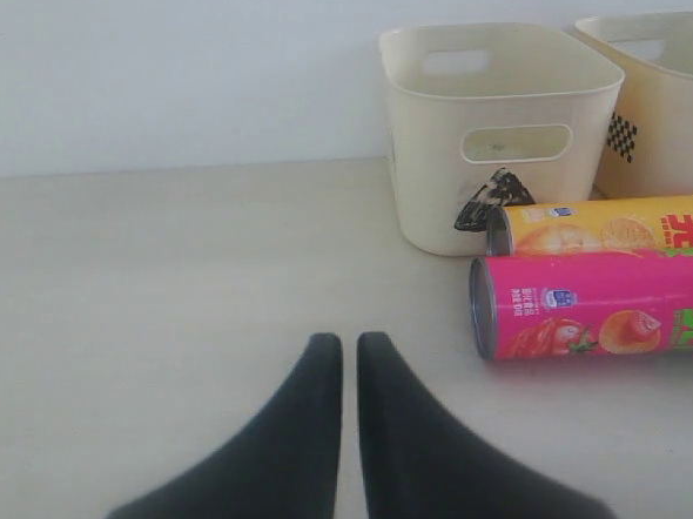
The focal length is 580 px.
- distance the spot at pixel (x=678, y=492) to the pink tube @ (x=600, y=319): 9.6 cm
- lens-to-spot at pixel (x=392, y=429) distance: 7.8 cm
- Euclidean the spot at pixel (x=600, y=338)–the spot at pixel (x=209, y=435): 23.9 cm
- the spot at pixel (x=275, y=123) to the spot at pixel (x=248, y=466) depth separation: 58.7 cm
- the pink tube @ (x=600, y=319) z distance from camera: 34.4 cm
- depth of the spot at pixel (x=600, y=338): 34.9 cm
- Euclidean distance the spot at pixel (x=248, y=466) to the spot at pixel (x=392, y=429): 2.0 cm
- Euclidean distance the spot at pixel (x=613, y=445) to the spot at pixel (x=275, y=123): 47.7 cm
